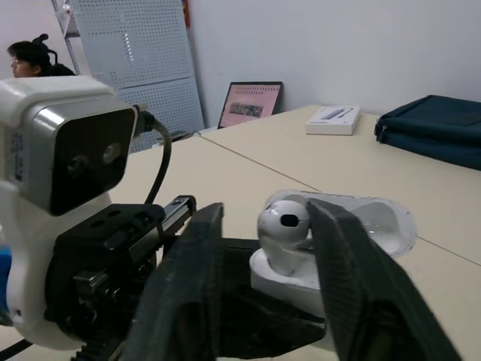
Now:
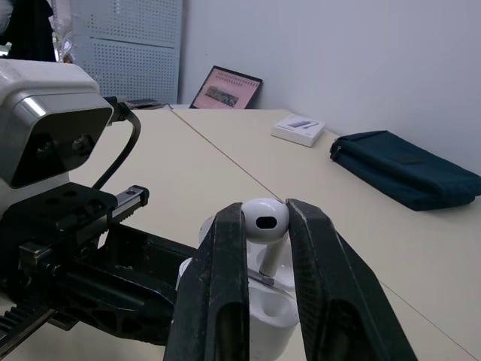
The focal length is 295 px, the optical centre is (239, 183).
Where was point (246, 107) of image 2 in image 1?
[272, 113]
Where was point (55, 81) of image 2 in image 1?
moved
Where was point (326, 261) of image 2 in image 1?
on the gripper
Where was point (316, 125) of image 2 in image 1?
[351, 111]
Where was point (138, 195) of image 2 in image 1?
moved
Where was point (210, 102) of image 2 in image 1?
[236, 119]
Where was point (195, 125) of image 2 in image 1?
[226, 144]
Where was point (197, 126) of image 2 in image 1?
[228, 144]
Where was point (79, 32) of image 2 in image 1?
hidden
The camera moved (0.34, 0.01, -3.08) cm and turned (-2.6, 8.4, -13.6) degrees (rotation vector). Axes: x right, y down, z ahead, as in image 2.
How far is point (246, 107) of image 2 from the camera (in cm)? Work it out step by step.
Same point in image 1: (272, 113)
Lens distortion: small
Without the rotation = (272, 113) rotated by (2.6, -8.4, 13.6) degrees = (246, 104)
Shift in y = 104 - 107 = -3 px, too small to triangulate
Estimated depth: about 99.9 cm
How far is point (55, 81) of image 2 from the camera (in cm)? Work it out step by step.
Same point in image 1: it moved, so can't triangulate
Estimated depth: about 11.2 cm
